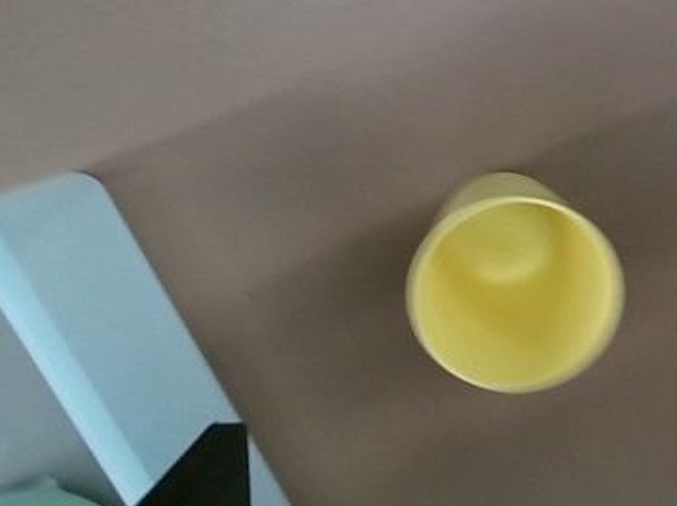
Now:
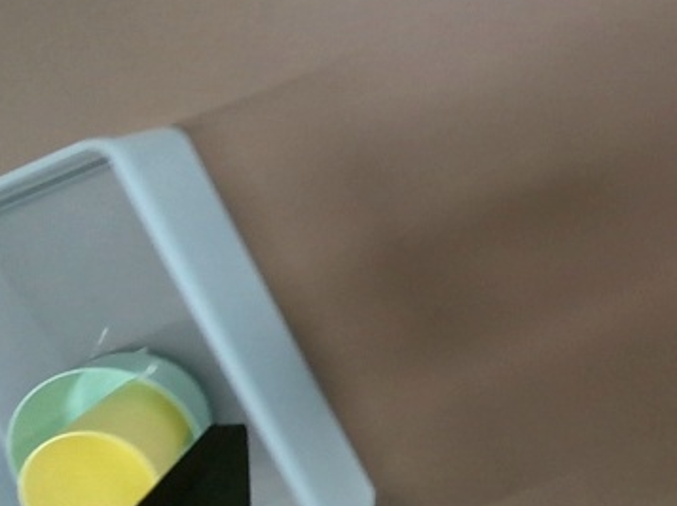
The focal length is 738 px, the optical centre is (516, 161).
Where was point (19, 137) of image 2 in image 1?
out of view
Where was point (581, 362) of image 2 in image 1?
[653, 475]
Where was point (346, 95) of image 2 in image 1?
[332, 126]
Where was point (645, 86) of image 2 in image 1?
out of view
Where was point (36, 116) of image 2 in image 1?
out of view
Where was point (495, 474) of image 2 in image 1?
out of view
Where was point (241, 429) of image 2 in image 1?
on the gripper
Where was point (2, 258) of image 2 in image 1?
out of view
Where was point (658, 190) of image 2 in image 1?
out of view
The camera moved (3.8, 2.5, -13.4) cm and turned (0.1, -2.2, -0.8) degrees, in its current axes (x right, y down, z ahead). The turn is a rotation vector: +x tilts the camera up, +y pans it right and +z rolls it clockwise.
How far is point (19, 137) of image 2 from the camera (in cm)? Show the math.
Same point in image 1: out of view, so can't triangulate
Estimated depth ≈ 46.2 cm
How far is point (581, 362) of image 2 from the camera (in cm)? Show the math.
Same point in image 1: (653, 475)
Lens distortion: small
Corrected for the turn = (653, 475) rotated by (-0.1, 2.2, 0.8) degrees = (678, 481)
Disparity in y = 481 − 362 = 119 px
Pixels from centre = 481 − 161 = 320 px
Depth = (focal length × move down − pixels from centre × move ahead) / disparity = (738 × 2.5 − 320 × (-13.4)) / 119 = (1845 − (-4288)) / 119 = 6133 / 119 = 51.5 cm
